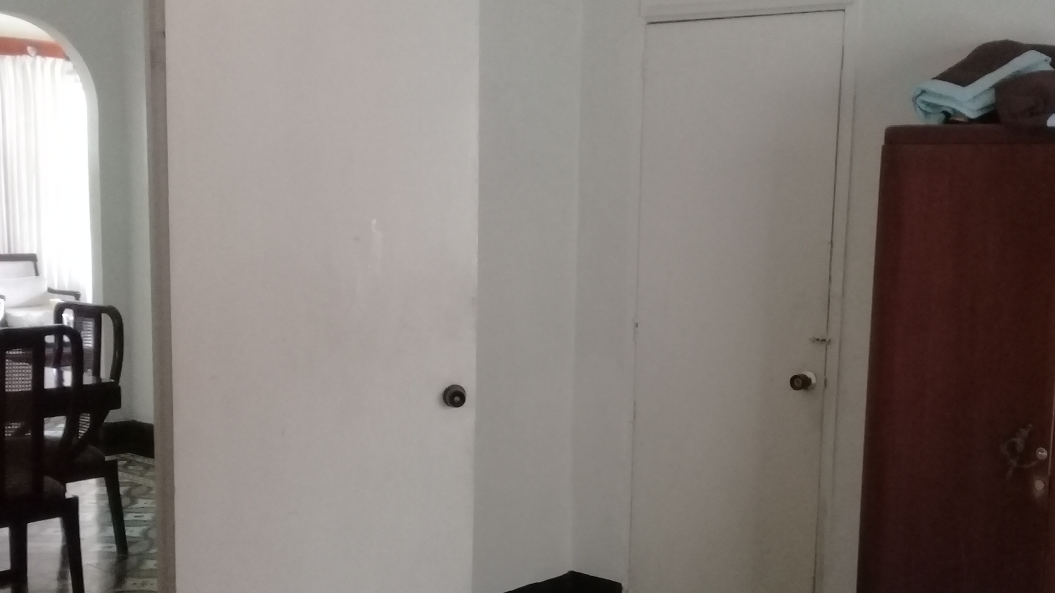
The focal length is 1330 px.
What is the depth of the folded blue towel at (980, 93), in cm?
327.8
